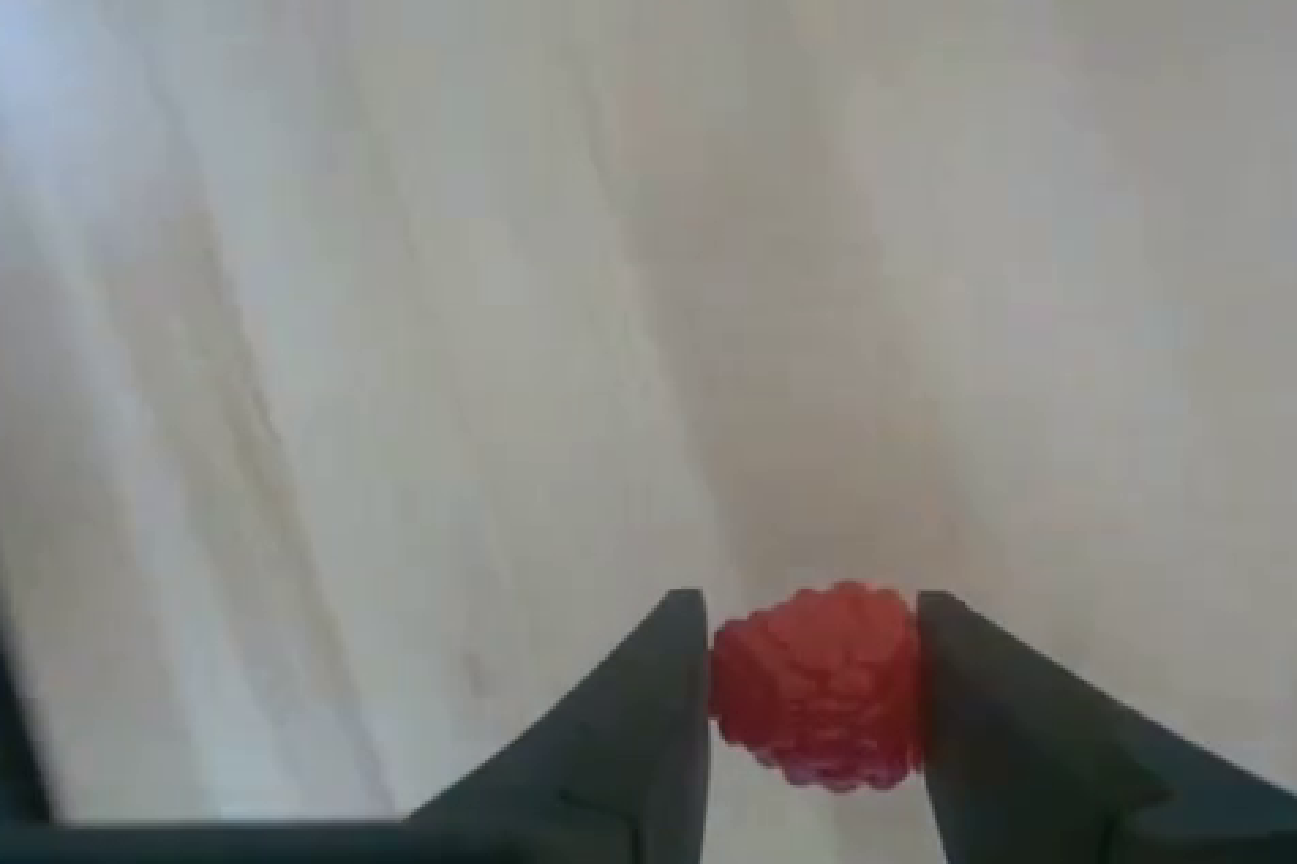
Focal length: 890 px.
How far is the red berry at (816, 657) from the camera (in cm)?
9.2
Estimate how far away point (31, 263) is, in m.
0.22
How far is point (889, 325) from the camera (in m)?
0.17
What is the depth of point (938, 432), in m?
0.17
